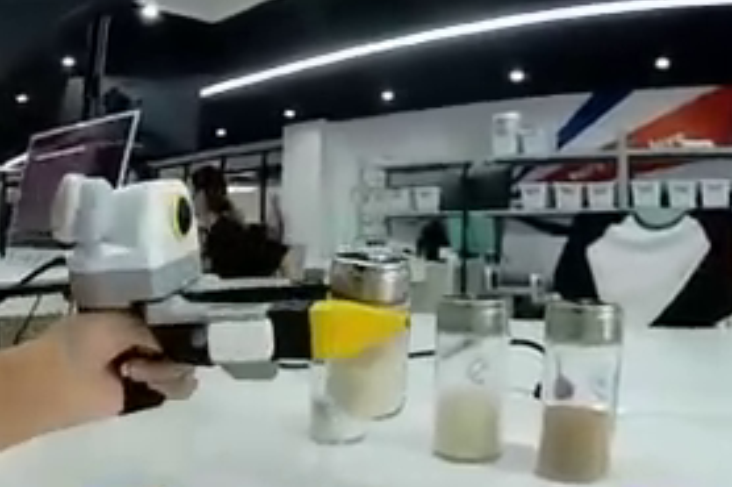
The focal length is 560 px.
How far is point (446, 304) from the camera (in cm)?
40.3
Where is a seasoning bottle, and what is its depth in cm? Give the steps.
Pixel: (472, 325)
Edge pixels: (434, 377), (503, 380)
Apparent span = sqrt((503 - 434)^2 + (380 - 377)^2) = 69 px
Real span: about 5.0 cm
Distance from the camera = focal length * real span / apparent span = 560 * 5.0 / 69 = 40.6 cm
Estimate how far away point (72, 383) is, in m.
0.260
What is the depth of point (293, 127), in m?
6.093
